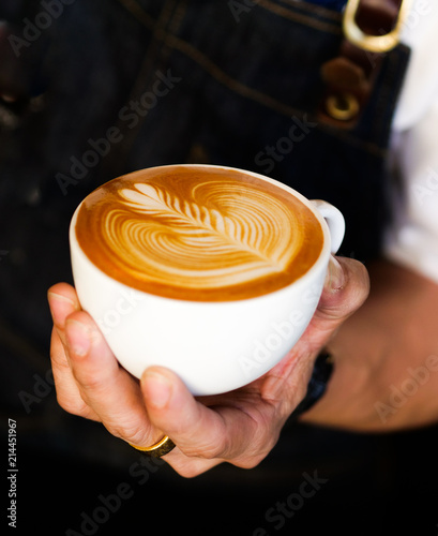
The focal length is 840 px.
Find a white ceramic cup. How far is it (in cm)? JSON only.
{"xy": [205, 325], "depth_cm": 31.0}
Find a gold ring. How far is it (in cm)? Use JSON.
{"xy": [157, 447], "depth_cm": 38.6}
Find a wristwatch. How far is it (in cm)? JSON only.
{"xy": [316, 384], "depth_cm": 46.2}
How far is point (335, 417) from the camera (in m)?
0.514
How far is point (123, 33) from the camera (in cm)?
51.6
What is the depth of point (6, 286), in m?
0.557
